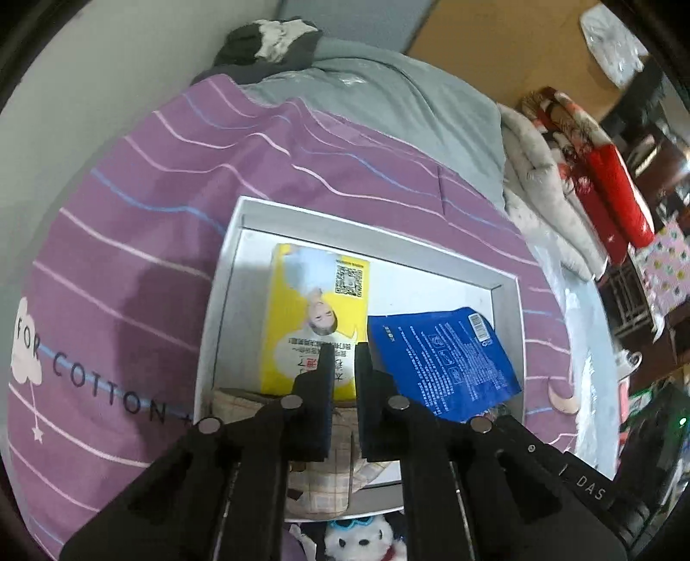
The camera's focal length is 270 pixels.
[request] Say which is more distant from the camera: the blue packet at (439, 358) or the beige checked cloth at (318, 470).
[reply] blue packet
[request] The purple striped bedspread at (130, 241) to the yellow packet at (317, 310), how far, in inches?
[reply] 5.3
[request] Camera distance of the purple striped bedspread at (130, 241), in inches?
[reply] 5.2
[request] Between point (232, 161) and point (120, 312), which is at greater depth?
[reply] point (232, 161)
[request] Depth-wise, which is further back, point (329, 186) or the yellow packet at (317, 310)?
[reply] point (329, 186)
